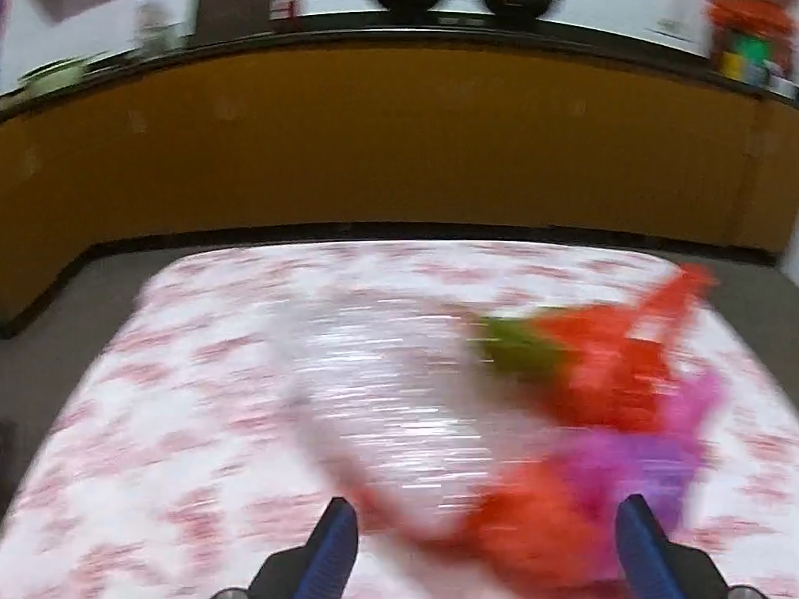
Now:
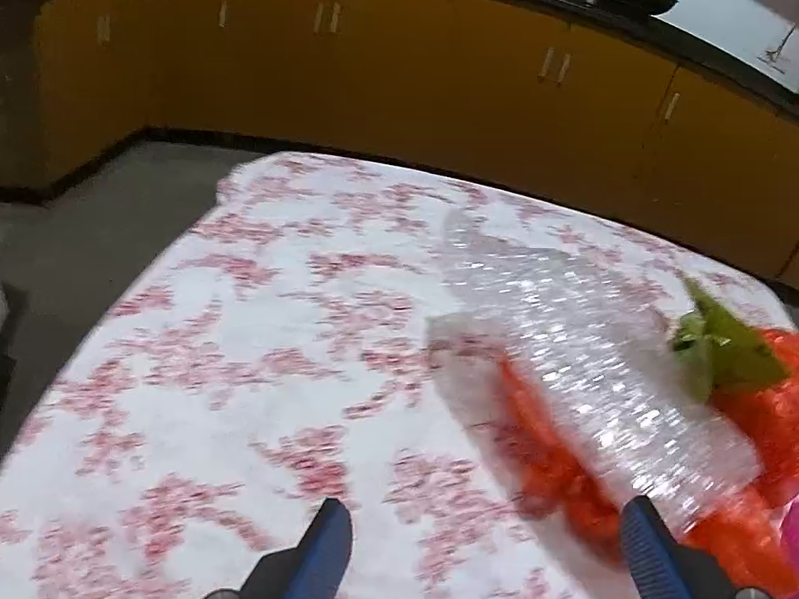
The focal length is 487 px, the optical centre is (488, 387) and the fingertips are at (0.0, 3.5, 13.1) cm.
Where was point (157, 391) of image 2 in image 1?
[89, 482]
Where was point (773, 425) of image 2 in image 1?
[581, 405]
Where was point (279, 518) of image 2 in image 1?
[173, 560]
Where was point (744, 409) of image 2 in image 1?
[548, 396]
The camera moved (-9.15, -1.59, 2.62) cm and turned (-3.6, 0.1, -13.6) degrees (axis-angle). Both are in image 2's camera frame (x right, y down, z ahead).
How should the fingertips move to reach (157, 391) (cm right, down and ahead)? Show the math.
In image 1: (89, 482)
Lens distortion: too large to triangulate
Depth ≈ 19.1 cm
Right of the camera ≈ -15.6 cm
Down from the camera ≈ 0.2 cm
Offset = (right, down, depth) - fingertips = (-15.6, 0.2, 19.1) - (0.0, 3.5, 13.1) = (-15.6, -3.3, 6.0) cm
Between the fingers? no
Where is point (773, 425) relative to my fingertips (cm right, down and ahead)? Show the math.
In image 1: (581, 405)
Lens distortion: too large to triangulate
Depth ≈ 20.4 cm
Right of the camera ≈ 13.6 cm
Down from the camera ≈ 1.8 cm
Offset = (right, down, depth) - fingertips = (13.6, 1.8, 20.4) - (0.0, 3.5, 13.1) = (13.6, -1.7, 7.3) cm
Between the fingers? no
